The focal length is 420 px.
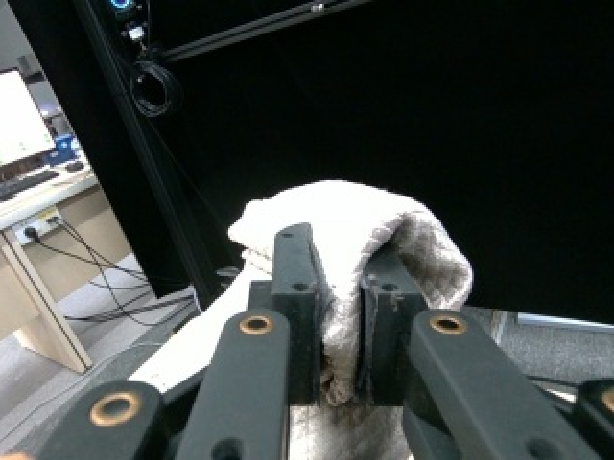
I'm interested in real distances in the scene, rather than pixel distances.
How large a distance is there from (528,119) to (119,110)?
122.1cm

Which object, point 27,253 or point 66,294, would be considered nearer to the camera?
point 27,253

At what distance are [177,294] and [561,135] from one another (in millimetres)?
1722

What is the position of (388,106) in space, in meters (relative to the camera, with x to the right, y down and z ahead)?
(0.206, -0.315, 1.067)

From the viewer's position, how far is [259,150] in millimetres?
1303

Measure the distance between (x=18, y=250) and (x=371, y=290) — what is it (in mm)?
1745

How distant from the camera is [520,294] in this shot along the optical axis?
3.911 ft

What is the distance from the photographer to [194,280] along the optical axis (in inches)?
65.18

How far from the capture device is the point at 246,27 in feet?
3.628

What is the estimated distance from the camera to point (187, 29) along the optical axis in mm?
1207

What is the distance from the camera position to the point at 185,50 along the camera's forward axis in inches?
48.36

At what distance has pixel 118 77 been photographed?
1.312 metres

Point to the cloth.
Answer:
(357, 204)

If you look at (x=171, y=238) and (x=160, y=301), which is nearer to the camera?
(x=171, y=238)

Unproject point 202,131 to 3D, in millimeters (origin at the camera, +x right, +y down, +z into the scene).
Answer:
(-347, -327, 1365)

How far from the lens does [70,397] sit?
158.9cm

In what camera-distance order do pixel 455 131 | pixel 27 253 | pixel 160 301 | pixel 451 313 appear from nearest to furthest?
pixel 451 313 → pixel 455 131 → pixel 27 253 → pixel 160 301

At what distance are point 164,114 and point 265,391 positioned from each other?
142.5 centimetres
